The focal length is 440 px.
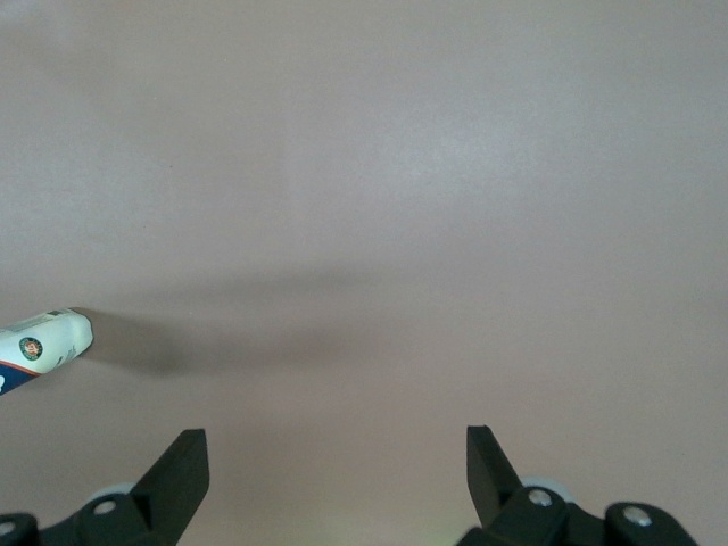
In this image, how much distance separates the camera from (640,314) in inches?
23.85

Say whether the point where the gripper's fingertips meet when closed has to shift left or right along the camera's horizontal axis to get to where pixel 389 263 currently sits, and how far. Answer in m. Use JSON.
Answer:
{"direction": "right", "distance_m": 0.042}

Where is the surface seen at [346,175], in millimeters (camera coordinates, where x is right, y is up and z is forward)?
(-27, 133, 589)

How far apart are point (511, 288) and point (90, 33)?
2.147 ft

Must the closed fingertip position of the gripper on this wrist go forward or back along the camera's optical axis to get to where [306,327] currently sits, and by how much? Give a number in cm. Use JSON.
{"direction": "forward", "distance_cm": 45.9}

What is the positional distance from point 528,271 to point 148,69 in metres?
0.575

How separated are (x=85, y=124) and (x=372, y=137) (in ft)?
1.273

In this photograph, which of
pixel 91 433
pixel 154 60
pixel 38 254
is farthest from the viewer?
pixel 91 433

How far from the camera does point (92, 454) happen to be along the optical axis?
663mm

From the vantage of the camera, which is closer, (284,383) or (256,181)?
(256,181)

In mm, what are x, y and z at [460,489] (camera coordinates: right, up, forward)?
(140, -322, 655)

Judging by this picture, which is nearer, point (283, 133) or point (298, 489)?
point (283, 133)

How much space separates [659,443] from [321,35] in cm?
73.8

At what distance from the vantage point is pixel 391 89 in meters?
0.570

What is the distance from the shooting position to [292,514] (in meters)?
0.669

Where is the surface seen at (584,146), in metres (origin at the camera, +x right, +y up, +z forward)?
(0.285, 0.169, 0.574)

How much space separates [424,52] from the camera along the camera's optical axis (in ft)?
1.844

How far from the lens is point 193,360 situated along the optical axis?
635mm

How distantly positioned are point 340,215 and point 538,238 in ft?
0.885

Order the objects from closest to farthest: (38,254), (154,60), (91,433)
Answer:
(154,60) < (38,254) < (91,433)

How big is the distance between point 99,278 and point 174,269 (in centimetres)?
11.1

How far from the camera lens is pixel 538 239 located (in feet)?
1.950

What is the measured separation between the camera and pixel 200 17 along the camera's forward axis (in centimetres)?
56.4

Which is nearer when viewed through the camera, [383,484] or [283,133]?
[283,133]

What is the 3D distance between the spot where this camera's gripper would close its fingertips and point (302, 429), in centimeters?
51.8

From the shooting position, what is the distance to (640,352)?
614 millimetres

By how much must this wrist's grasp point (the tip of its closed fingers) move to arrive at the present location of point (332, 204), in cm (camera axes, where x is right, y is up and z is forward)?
(-3.5, 15.5, 43.2)
